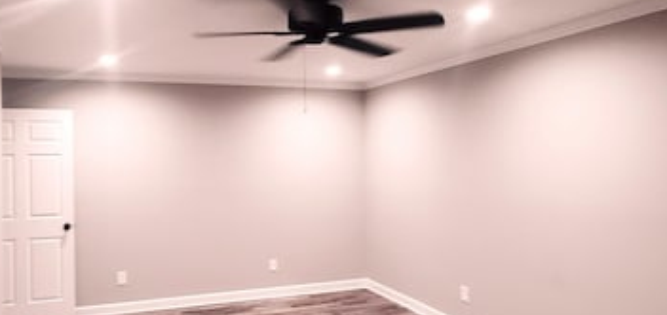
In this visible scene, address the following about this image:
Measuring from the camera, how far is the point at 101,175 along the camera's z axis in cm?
387

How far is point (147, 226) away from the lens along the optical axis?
407 cm

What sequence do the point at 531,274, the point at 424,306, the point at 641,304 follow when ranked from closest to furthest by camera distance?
1. the point at 641,304
2. the point at 531,274
3. the point at 424,306

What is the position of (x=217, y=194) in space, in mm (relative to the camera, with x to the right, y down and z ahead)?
(-1276, 397, 4412)

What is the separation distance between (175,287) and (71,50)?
2.53m

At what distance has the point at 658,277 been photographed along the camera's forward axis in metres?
2.88

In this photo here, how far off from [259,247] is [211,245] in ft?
1.74

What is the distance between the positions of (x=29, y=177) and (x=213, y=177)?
1.77 meters

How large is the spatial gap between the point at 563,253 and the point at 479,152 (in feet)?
3.22

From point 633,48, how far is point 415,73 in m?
1.83

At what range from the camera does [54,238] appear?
355 cm

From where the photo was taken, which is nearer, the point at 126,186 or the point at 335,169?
the point at 126,186

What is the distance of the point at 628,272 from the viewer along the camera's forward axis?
302 cm

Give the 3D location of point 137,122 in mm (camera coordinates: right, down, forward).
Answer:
(-2003, -356, 4021)

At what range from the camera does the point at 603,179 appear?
10.3ft

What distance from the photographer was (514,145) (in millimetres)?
3674

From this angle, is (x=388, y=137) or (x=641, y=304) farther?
(x=388, y=137)

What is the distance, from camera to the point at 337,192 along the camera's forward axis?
5103 mm

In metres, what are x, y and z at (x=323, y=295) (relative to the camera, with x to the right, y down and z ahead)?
(-0.17, 1.55, 4.90)

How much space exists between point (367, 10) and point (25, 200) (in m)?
3.33

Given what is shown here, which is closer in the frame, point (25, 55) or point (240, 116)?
point (25, 55)

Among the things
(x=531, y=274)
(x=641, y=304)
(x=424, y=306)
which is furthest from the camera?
(x=424, y=306)

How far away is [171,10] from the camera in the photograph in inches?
93.7
